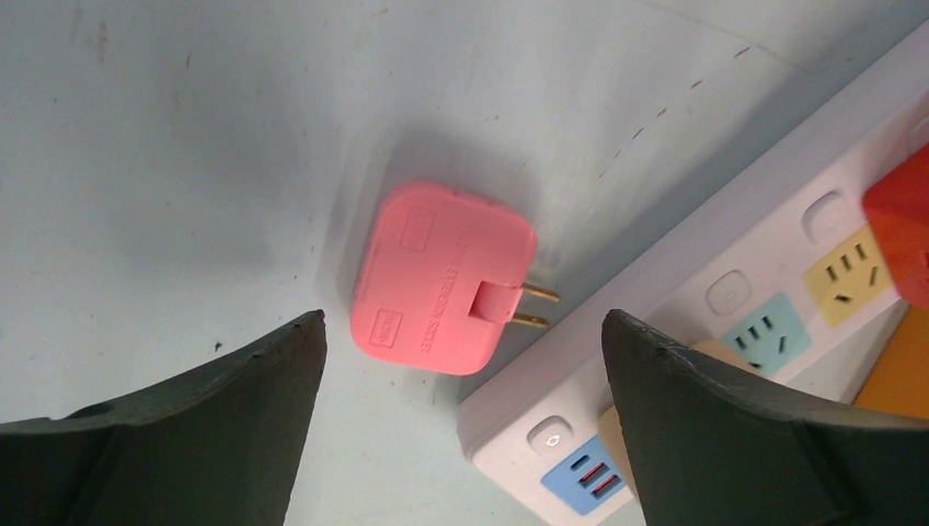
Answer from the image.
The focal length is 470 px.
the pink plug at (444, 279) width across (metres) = 0.057
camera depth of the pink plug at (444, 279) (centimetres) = 16.2
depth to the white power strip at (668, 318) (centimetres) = 16.8
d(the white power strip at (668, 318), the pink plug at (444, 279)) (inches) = 3.2
